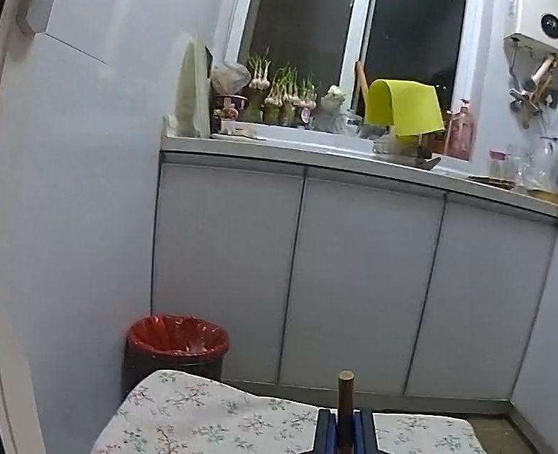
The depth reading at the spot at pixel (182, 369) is 0.94 m.
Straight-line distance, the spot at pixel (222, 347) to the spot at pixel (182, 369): 0.12 m.
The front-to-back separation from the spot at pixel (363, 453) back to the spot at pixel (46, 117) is 0.47 m.
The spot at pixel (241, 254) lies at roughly 1.21 m from the camera.
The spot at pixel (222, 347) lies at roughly 1.01 m from the camera.
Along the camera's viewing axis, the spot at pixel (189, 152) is 1.18 m out.
